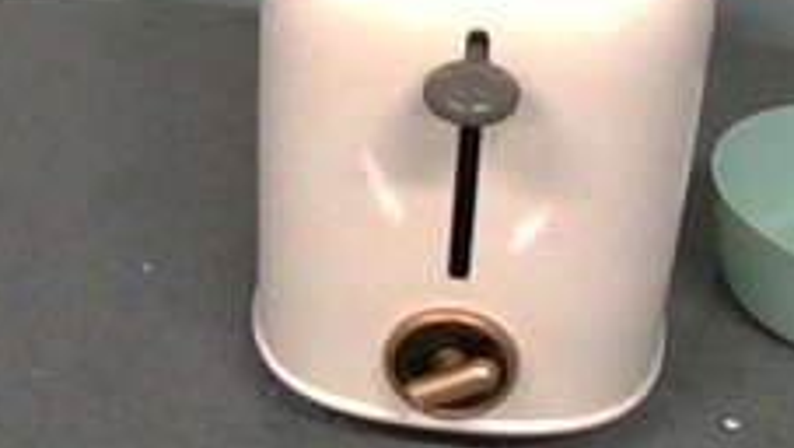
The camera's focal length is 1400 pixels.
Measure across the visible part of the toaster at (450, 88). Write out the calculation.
Actual span ≈ 12.1 cm
Edge pixels: (259, 72), (698, 109)
Span in the image = √((698 − 259)² + (109 − 72)²) = 441 px
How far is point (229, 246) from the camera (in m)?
0.538
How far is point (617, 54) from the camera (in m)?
0.359
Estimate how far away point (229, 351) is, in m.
0.483
